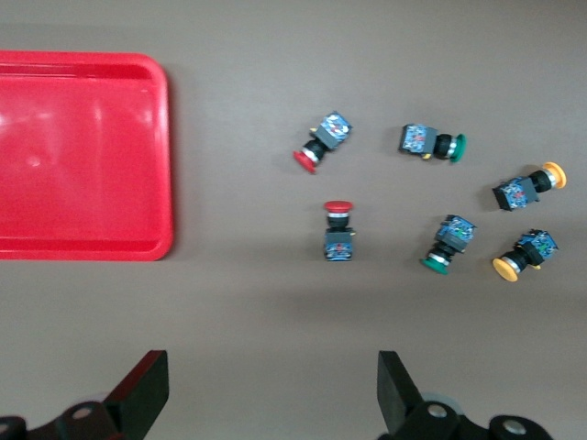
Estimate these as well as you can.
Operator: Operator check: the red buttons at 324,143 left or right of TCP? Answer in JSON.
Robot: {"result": "right"}
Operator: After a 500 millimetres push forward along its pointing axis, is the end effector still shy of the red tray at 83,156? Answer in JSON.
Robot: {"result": false}
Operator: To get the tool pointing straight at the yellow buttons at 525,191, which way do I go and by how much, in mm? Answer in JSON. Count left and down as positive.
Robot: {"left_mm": -311, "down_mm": -79}
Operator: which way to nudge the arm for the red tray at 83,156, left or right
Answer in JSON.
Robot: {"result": "left"}
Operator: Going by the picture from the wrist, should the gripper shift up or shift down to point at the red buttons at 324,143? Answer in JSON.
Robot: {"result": "up"}
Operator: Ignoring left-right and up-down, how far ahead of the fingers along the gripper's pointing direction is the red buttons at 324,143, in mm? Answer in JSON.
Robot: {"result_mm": 299}
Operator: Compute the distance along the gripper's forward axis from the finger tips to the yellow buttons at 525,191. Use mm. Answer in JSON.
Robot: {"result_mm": 309}
